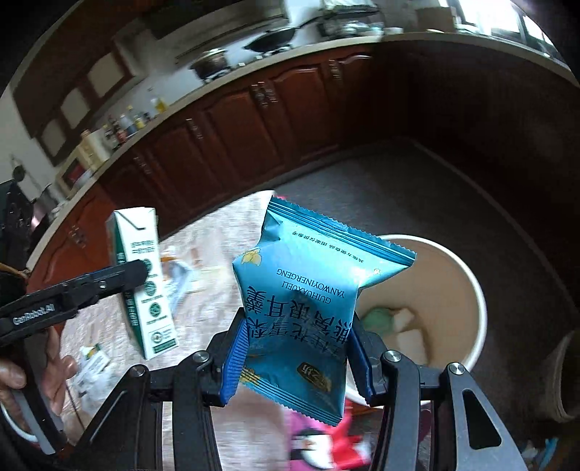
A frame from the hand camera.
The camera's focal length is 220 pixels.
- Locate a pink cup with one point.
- Pink cup not found.
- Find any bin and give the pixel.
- (x=468, y=286)
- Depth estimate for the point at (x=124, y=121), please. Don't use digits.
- One thousand thirty-nine millimetres.
